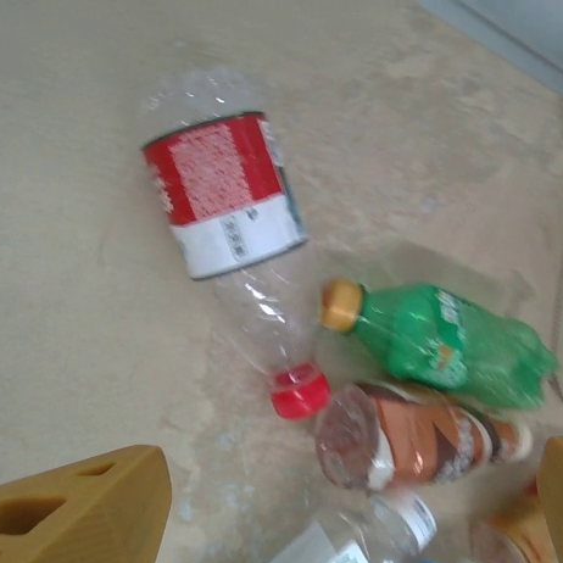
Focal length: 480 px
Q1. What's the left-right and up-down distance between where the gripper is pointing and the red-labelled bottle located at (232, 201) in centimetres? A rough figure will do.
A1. left 5 cm; up 1 cm

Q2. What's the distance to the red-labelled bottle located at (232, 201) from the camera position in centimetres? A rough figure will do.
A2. 21 cm

